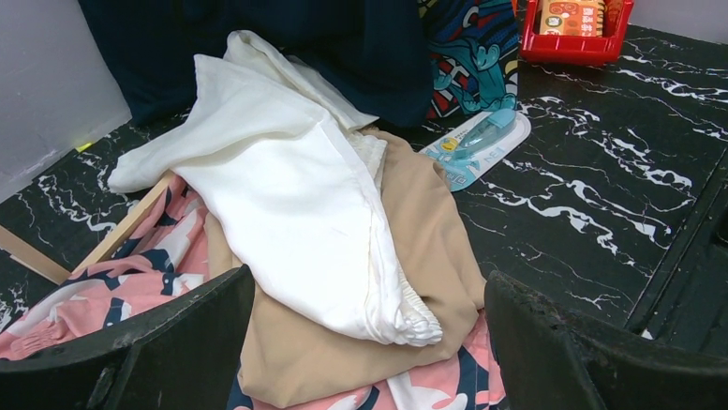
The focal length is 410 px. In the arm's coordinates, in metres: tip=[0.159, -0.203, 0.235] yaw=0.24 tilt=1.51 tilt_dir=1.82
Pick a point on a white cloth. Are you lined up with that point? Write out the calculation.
White cloth: pixel (259, 150)
Spot straight below the gripper: (401, 409)
Gap right in the image ≈ -0.141 m
Gap up in the image ≈ 0.254 m
Image right, in the arm's axes = (cos(yaw), sin(yaw)) = (cos(0.24), sin(0.24)) = (0.971, 0.238)
Image up, in the arm's axes = (-sin(yaw), cos(yaw)) = (-0.238, 0.971)
Move = gap right * image right + gap up * image up = -0.141 * (0.971, 0.238) + 0.254 * (-0.238, 0.971) = (-0.197, 0.213) m
Goal = tip + move = (0.159, -0.203) + (-0.197, 0.213) = (-0.038, 0.010) m
Distance to move = sqrt((-0.197)^2 + 0.213^2) = 0.290 m
Lined up (within 0.02 m)? 0.290 >= 0.02, so no
